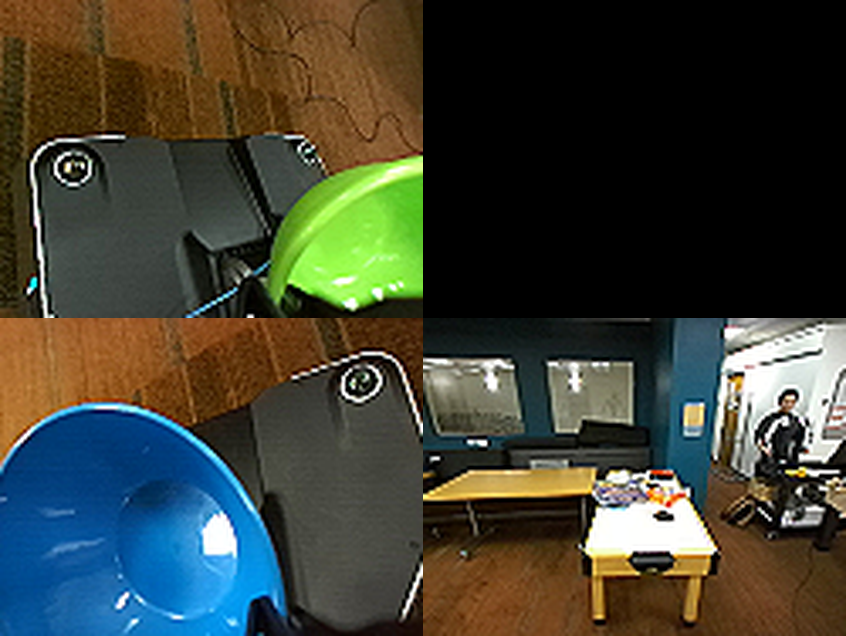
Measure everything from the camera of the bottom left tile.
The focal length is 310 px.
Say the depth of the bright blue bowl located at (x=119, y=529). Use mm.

about 202 mm

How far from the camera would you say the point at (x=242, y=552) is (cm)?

about 16.9 cm

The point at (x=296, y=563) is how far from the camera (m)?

about 0.418 m

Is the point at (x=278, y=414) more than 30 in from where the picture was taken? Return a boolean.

false

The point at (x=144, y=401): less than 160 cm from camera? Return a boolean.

true

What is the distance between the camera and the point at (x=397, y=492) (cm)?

about 37.2 cm

